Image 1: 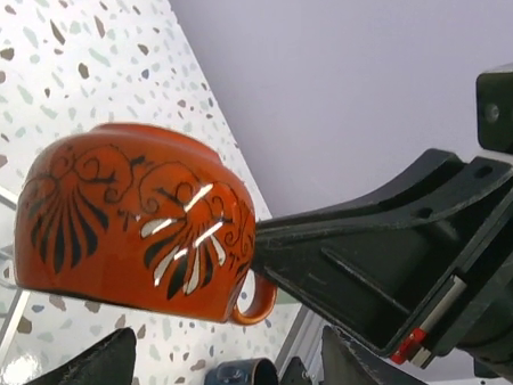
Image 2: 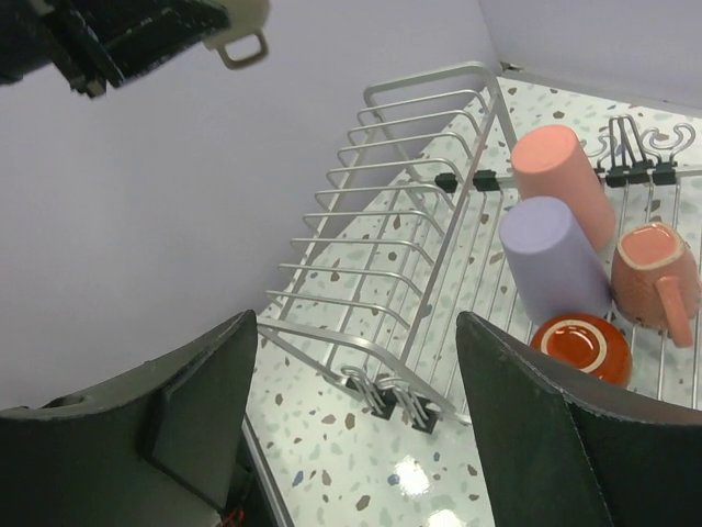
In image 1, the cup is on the left.
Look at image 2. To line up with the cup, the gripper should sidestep right.
